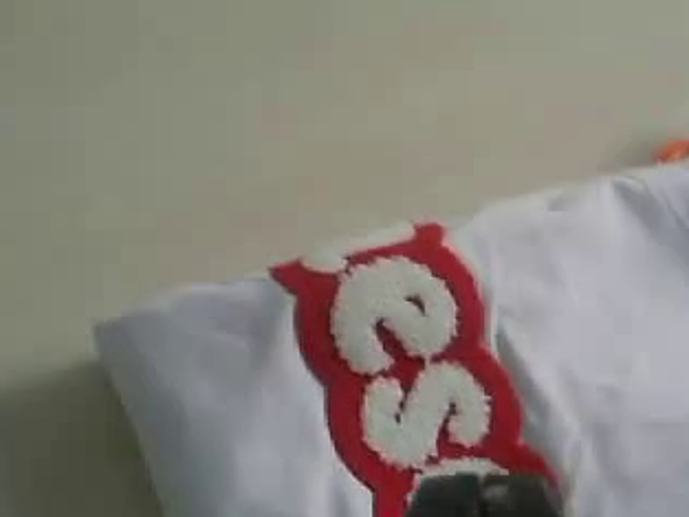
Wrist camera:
red logo (x, y) ... (410, 372)
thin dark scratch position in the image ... not in this picture
